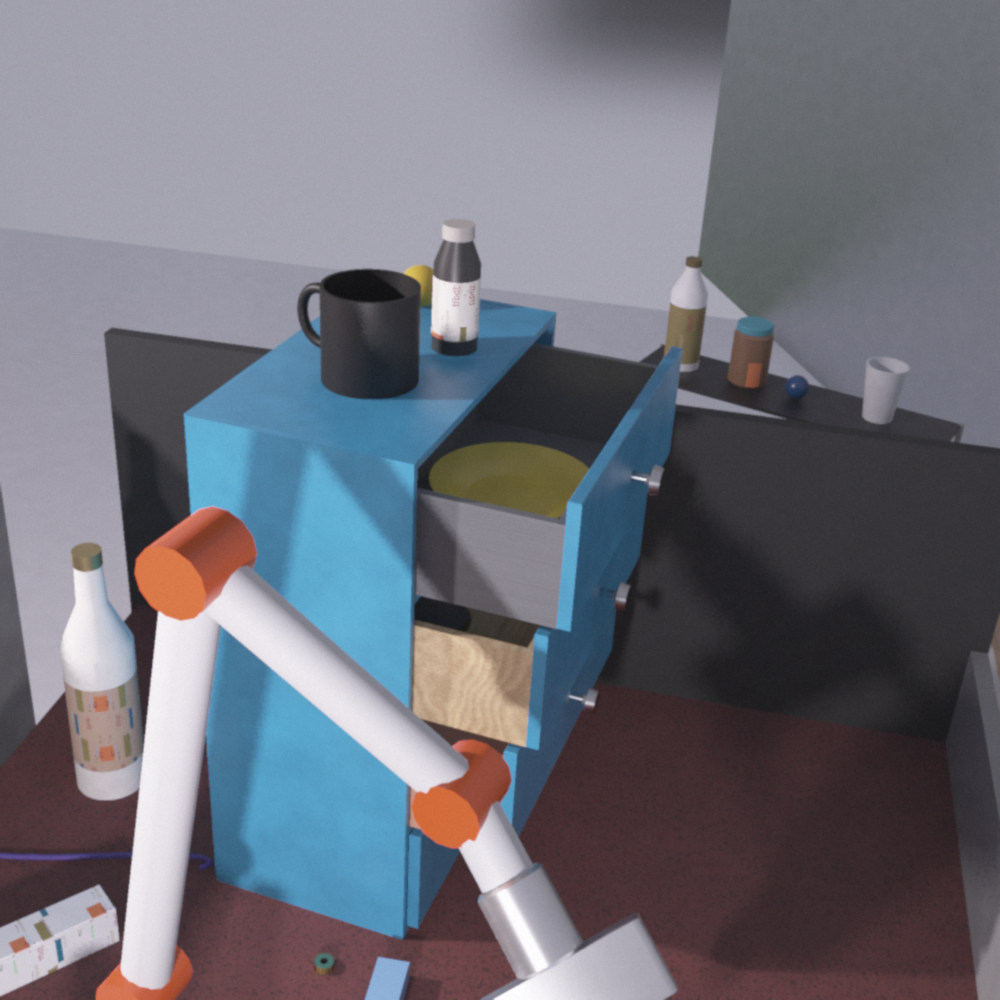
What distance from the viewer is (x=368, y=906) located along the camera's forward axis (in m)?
1.311

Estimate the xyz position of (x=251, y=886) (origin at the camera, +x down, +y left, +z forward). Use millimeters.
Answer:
(396, 255, 1358)

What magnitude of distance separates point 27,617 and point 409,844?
2.344 m

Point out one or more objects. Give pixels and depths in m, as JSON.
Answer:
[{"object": "gear", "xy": [324, 964], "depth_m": 1.272}]

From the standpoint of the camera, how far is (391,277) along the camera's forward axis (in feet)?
3.921

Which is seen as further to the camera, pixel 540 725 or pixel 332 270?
pixel 332 270

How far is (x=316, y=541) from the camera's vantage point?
3.700 ft

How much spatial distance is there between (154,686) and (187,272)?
4939 millimetres

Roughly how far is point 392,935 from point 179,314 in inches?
165.09

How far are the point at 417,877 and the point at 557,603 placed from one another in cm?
36.6

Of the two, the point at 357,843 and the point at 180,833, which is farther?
the point at 357,843

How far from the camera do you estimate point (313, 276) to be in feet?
18.509

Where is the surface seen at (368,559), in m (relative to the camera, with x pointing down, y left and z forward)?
(0.050, 0.111, 1.117)

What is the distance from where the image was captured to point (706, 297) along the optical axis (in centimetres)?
244.9

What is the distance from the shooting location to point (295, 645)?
882 millimetres

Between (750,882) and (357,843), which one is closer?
(357,843)

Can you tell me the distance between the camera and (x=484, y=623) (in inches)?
52.26

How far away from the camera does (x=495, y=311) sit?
136.9 centimetres
